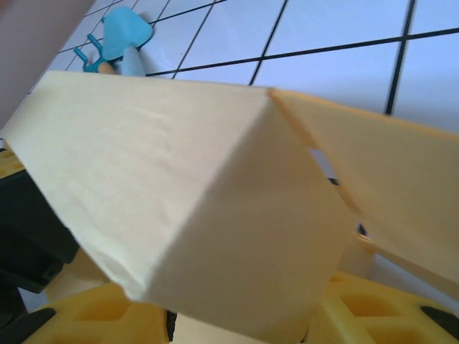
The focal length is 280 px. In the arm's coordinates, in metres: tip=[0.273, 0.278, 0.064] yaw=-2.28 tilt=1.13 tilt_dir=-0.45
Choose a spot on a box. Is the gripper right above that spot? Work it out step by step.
Box: pixel (215, 201)
Spot straight below the gripper: (235, 279)
Offset right in the image ≈ 0.022 m (measured parallel to the ground, though from here the point appears left of the landing spot)
Offset up in the image ≈ 0.000 m
Image right, in the arm's axes = (cos(yaw), sin(yaw)) = (cos(-2.28), sin(-2.28)) = (-0.651, -0.759)
Image up, in the arm's axes = (-sin(yaw), cos(yaw)) = (0.759, -0.651)
Move = offset right × image right + offset up × image up = 0.022 × (-0.651, -0.759) + 0.000 × (0.759, -0.651) = (-0.014, -0.017) m
New position = tip + move = (0.273, 0.278) + (-0.014, -0.017) = (0.259, 0.261) m
Length of the move = √((-0.014)² + (-0.017)²) = 0.022 m
Lined up (within 0.02 m)? 0.022 ≥ 0.02, so no
